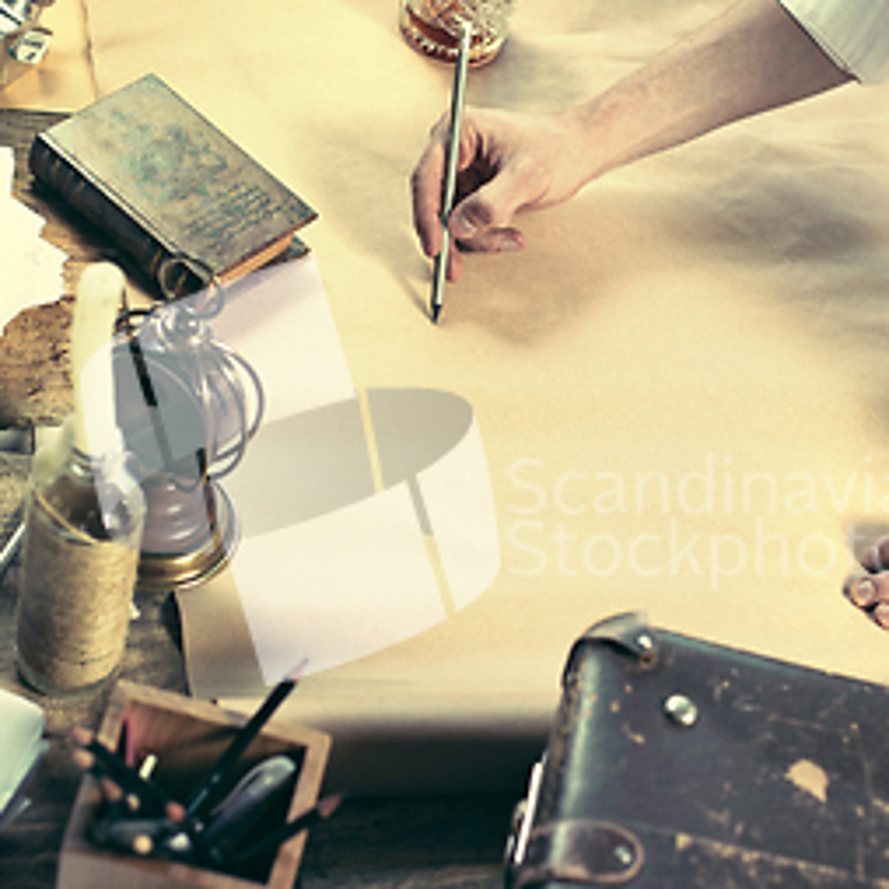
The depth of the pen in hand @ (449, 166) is 104.9 centimeters.
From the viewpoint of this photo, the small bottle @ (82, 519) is 78.8 centimeters away.
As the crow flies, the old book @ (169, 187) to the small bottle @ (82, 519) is 26.8 centimeters.
